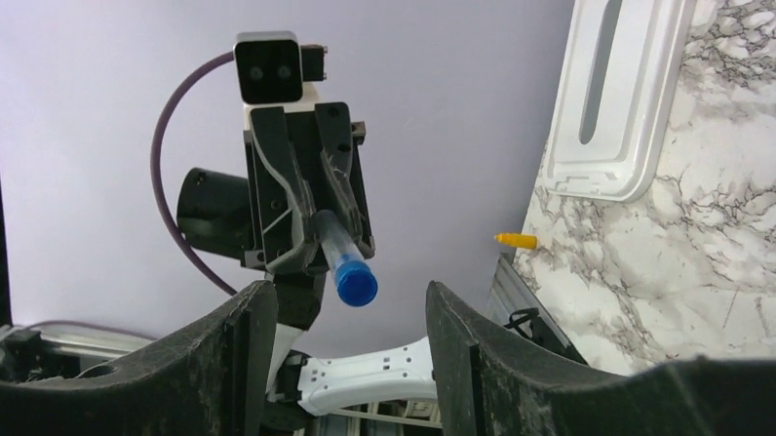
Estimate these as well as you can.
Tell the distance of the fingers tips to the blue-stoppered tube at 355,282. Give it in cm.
1.7
